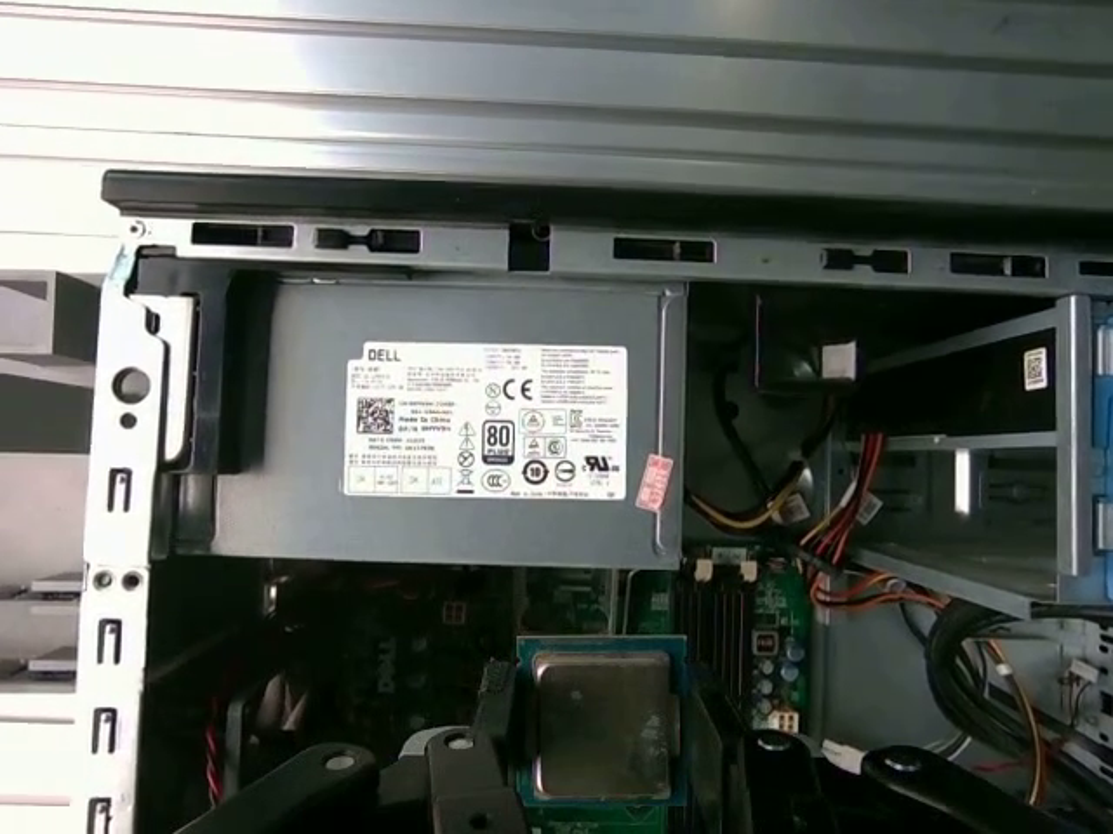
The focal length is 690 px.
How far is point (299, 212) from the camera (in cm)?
18.0
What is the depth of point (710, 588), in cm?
32.5
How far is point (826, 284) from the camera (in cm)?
18.4
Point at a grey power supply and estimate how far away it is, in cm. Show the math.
Location: (453, 417)
Edges: (266, 415), (680, 425)
Apparent size = √((680 − 266)² + (425 − 415)²) = 414 px
Real size ≈ 11.4 cm
Depth = focal length × real size ÷ apparent size = 690 × 11.4 ÷ 414 = 19.0 cm
